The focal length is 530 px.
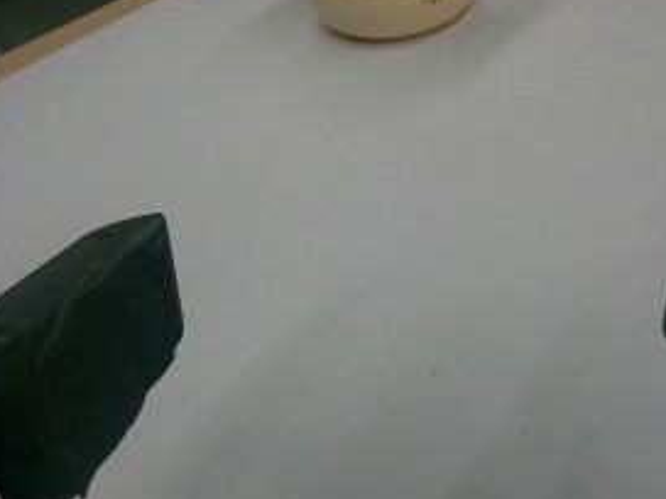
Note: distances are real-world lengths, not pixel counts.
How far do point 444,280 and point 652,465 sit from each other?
87 mm

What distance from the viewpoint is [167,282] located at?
3.57 inches

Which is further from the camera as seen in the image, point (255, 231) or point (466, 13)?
point (466, 13)

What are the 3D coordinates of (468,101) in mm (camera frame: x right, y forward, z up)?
(68, 260, 74)

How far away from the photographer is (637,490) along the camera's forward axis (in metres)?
0.131

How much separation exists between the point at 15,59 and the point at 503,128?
40.8 centimetres

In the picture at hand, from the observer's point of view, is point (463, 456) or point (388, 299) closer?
point (463, 456)

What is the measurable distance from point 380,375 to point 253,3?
31.8 cm

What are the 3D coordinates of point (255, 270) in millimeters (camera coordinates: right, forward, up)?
(-30, 213, -8)

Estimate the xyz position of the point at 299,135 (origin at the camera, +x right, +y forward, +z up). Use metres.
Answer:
(-0.016, 0.269, 0.057)

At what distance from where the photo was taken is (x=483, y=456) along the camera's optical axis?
14.6cm

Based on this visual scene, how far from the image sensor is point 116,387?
78 millimetres

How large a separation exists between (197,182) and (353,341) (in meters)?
0.123

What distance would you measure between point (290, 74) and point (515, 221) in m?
0.171

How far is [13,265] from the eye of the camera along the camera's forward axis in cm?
24.5

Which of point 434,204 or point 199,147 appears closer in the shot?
point 434,204

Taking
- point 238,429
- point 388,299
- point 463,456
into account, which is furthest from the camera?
point 388,299

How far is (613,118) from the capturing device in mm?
230

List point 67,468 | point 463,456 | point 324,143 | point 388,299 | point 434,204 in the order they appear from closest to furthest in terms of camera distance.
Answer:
point 67,468 < point 463,456 < point 388,299 < point 434,204 < point 324,143

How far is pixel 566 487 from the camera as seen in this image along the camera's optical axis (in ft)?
0.444

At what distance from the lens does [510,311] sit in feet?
0.576

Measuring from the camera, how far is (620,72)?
0.251 metres

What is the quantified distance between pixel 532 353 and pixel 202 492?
0.109 meters
